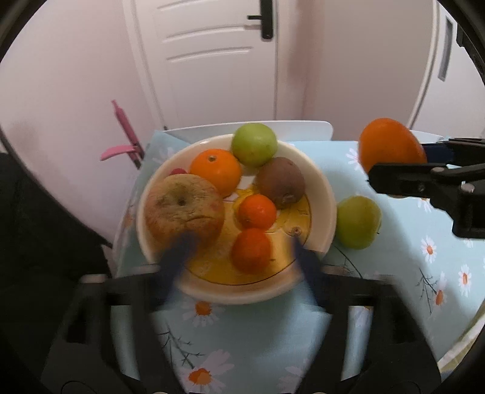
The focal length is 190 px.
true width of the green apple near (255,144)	2.0 in
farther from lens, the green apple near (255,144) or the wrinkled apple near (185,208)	The green apple
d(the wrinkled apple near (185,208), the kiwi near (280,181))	3.7 in
